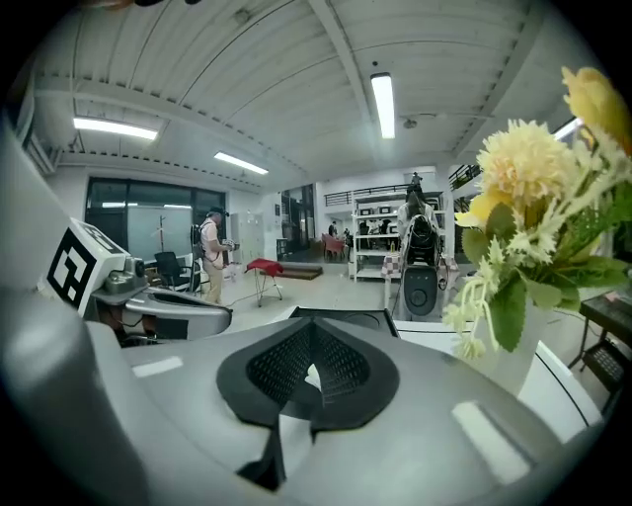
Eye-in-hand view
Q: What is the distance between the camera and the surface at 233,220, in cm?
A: 396.1 cm.
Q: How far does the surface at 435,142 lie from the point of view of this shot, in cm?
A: 217.8 cm from the camera.
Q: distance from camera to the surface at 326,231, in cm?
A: Looks like 476.4 cm.
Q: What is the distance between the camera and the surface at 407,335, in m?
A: Maybe 0.337 m.
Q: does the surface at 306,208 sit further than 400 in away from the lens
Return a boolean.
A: False
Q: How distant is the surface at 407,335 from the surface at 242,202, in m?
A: It's about 5.013 m.
